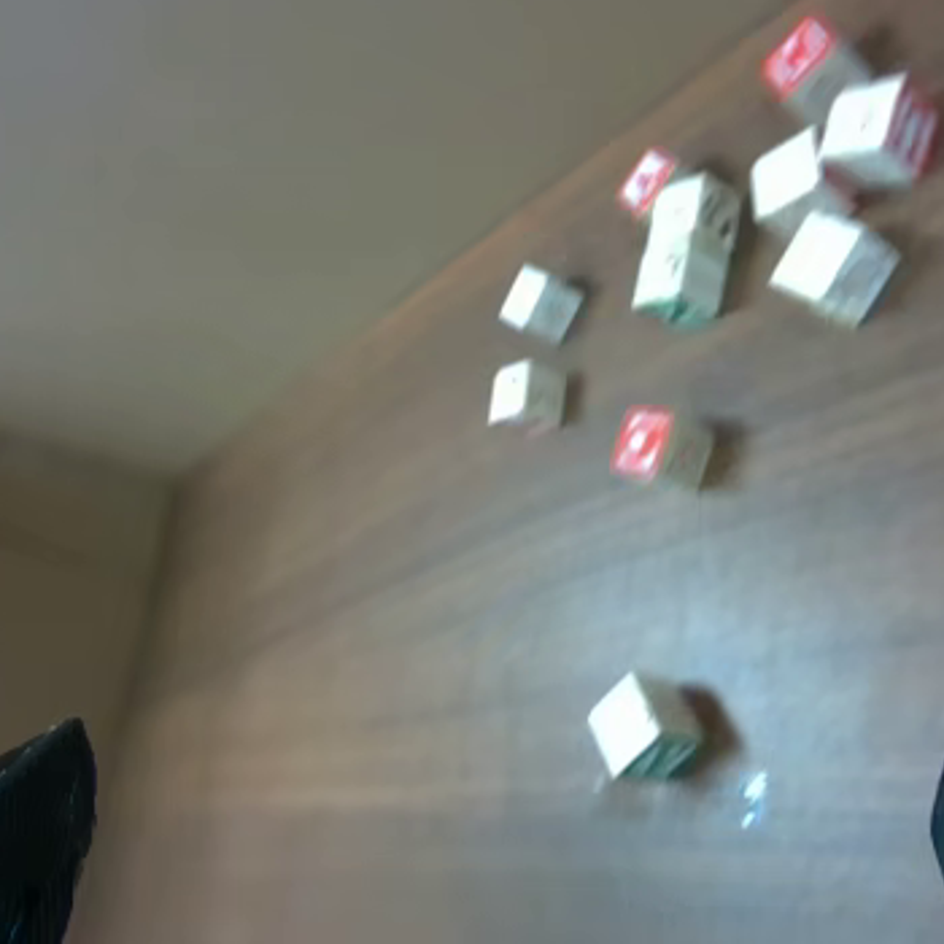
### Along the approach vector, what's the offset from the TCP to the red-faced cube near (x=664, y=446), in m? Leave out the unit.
0.280

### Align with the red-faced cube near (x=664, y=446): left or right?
right

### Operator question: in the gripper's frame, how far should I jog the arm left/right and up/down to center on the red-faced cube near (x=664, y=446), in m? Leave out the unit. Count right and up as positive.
(0.064, -0.085)

